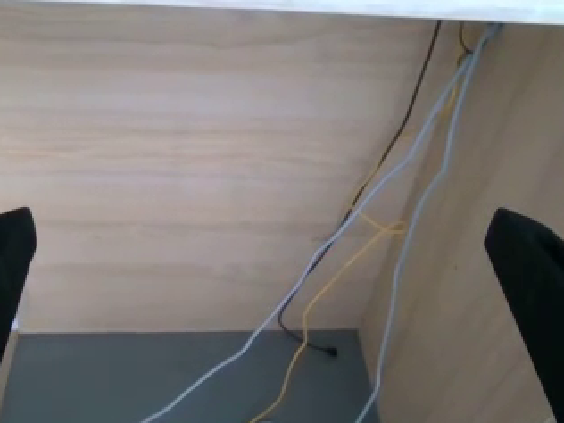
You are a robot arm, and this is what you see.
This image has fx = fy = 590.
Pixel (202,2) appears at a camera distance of 295mm.
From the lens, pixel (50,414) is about 1084mm away.
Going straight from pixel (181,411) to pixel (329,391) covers 298mm.
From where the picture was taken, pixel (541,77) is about 752mm away.
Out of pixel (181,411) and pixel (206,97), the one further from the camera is pixel (181,411).
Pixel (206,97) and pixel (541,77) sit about 438mm from each other.
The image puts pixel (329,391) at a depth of 1200mm.
